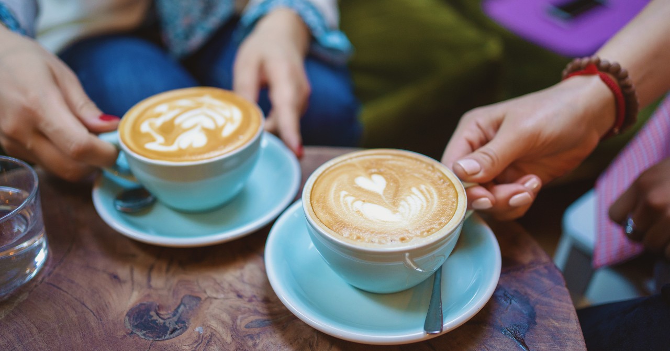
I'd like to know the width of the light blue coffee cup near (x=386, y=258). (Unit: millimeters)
87 mm
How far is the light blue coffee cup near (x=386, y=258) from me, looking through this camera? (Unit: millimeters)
366 mm
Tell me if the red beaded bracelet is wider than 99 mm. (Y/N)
N
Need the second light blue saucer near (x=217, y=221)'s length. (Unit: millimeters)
153 mm
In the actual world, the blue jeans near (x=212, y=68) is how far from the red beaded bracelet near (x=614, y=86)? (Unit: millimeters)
444 mm
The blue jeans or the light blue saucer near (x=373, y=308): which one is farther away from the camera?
the blue jeans
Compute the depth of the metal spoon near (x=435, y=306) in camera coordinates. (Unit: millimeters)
379 mm
